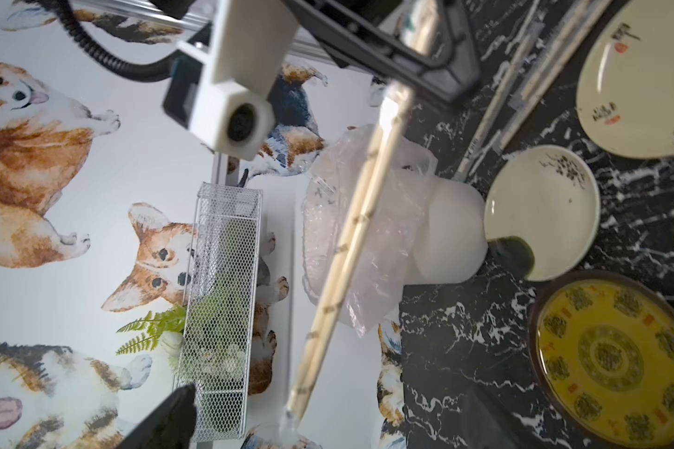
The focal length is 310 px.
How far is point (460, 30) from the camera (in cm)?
10.7
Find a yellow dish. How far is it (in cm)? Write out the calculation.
Position in the image: (616, 353)
Edges: (575, 420), (666, 304)
Size in the image = sqrt((666 - 575)^2 + (420 - 304)^2) = 147 px
True size ≈ 13.9 cm
Depth = focal length * true size / size in the image = 310 * 13.9 / 147 = 29.3 cm
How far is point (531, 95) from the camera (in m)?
0.41
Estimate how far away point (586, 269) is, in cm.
32.0
